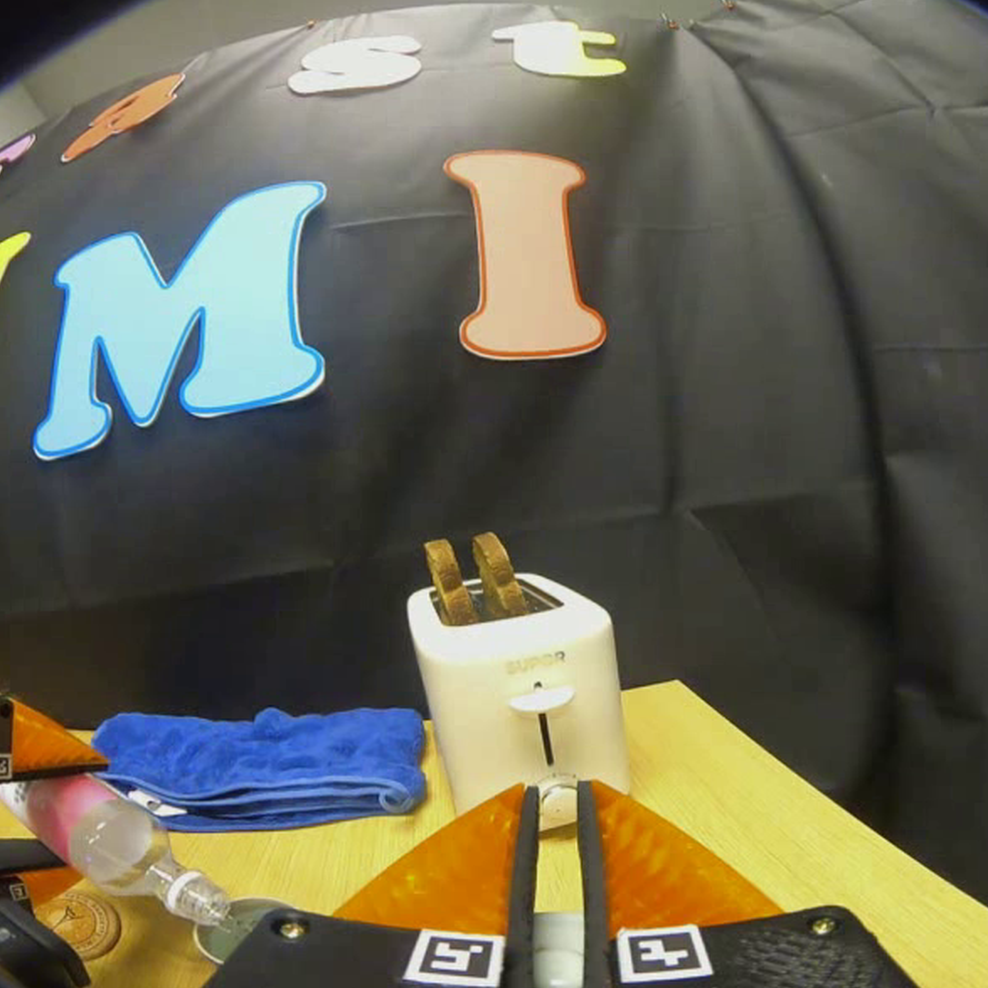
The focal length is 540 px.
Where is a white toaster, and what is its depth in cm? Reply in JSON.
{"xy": [522, 689], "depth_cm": 29.7}
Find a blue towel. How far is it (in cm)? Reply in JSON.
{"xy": [268, 773], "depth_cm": 35.3}
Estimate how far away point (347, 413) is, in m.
0.463
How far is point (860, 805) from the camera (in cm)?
46.8
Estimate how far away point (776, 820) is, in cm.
28.6
